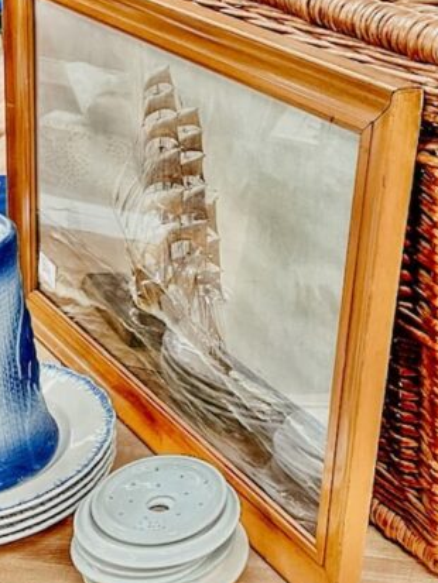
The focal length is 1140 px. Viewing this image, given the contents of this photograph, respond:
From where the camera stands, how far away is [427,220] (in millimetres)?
664

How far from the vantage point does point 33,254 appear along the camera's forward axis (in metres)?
1.13

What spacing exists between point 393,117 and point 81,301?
1.66ft

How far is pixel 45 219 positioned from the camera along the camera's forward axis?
3.61ft

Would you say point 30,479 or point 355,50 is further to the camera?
point 30,479

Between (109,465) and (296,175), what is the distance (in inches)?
11.8

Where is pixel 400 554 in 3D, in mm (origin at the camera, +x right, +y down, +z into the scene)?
(132, 190, 832)

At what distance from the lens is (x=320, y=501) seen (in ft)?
2.49

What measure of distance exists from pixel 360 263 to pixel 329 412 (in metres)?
0.11

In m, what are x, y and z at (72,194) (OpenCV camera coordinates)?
(-0.13, -0.09, 1.05)

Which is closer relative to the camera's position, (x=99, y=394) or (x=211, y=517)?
(x=211, y=517)

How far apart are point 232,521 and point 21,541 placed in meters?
0.17

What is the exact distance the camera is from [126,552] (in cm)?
78

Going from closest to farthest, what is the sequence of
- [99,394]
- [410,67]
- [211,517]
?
1. [410,67]
2. [211,517]
3. [99,394]

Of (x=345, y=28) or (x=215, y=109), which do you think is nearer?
(x=345, y=28)

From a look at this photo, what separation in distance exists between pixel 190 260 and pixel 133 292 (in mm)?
104

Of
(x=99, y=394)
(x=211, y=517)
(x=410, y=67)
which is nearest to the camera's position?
(x=410, y=67)

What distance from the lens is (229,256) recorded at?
84 cm

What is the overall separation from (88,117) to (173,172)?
5.8 inches

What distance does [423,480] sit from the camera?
772mm

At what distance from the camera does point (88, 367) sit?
1.05 meters

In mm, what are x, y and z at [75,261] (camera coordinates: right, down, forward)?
(-134, -28, 1070)

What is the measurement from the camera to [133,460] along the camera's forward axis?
0.93 metres
